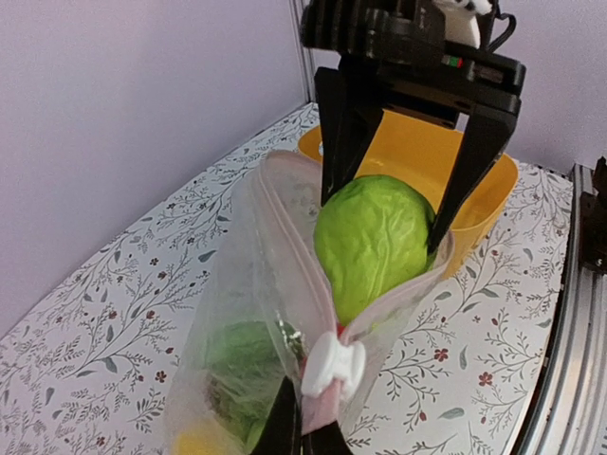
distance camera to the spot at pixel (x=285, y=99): 0.835 meters
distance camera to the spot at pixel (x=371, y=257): 0.142 meters
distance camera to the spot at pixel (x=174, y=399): 0.329 meters
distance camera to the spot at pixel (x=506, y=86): 0.115 meters
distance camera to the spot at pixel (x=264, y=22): 0.678 meters
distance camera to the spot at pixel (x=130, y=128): 0.535 meters
